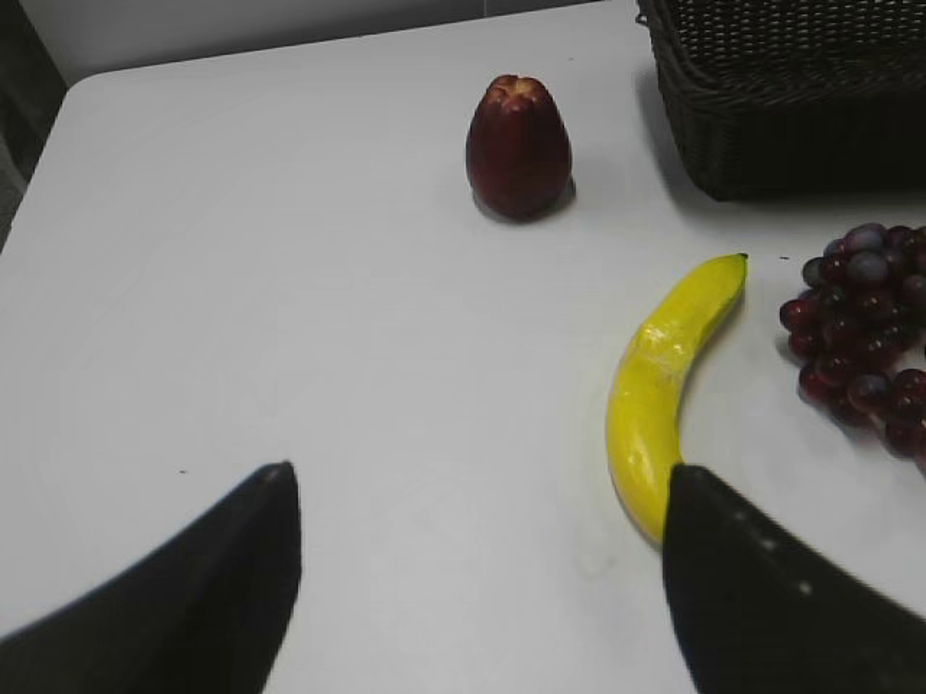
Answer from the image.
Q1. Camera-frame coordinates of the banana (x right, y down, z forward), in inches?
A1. [3.9, 1.1, 13.9]

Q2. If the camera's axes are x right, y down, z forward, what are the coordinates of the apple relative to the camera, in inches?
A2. [1.4, -4.3, 17.1]

